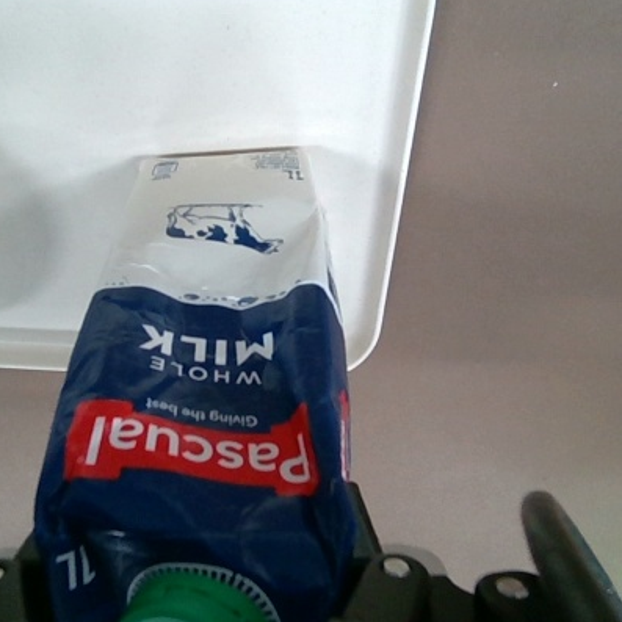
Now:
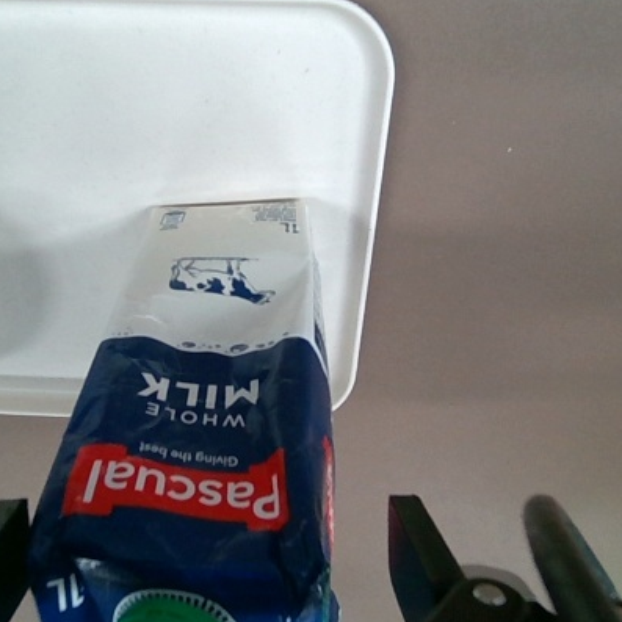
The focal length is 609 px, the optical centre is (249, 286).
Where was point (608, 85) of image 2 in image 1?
out of view
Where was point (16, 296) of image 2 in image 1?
[21, 243]
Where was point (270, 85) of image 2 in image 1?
[298, 9]
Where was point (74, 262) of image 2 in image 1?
[83, 206]
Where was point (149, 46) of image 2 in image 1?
out of view
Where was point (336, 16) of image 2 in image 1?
out of view
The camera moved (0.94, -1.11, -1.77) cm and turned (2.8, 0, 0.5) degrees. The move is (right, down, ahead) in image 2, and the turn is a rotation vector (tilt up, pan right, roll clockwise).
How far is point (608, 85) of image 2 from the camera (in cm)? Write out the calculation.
Match in image 1: out of view, so can't triangulate
Depth by eye ≈ 26.5 cm
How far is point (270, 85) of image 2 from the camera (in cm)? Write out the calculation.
Match in image 1: (298, 9)
Lens distortion: small
Corrected for the turn = (298, 9) rotated by (-2.8, 0, -0.5) degrees = (295, 44)
Parallax in y = 44 - 85 = -41 px
Pixels from centre = 44 - 286 = -242 px
Depth = (focal length · move down - pixels from centre · move ahead) / parallax = (609 · (-1.11) - (-242) · (-1.77)) / (-41) = (-675.99 - 428.34) / (-41) = -1104.33 / (-41) = 26.9 cm
